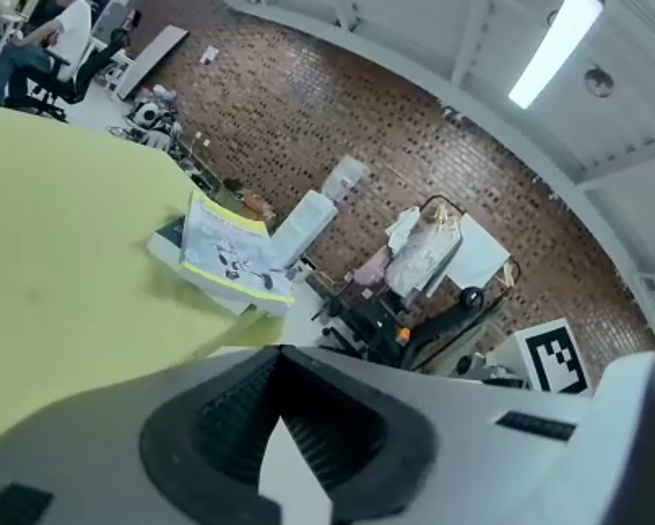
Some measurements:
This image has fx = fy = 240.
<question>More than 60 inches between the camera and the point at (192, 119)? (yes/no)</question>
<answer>yes</answer>
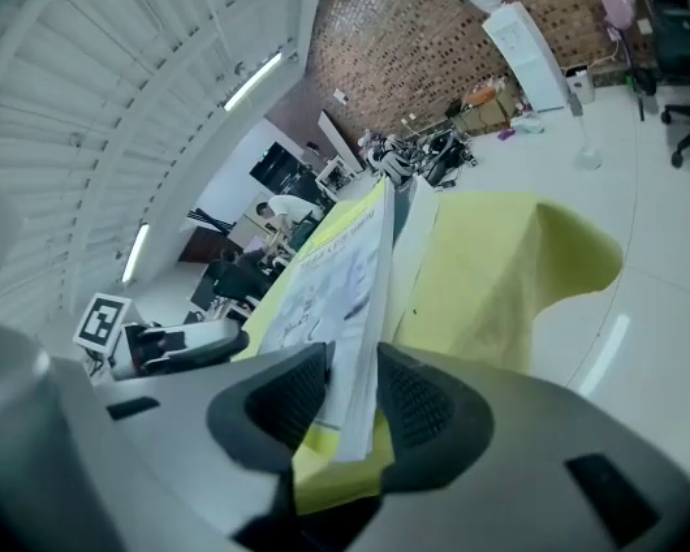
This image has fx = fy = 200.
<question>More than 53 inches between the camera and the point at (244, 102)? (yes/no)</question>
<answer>yes</answer>
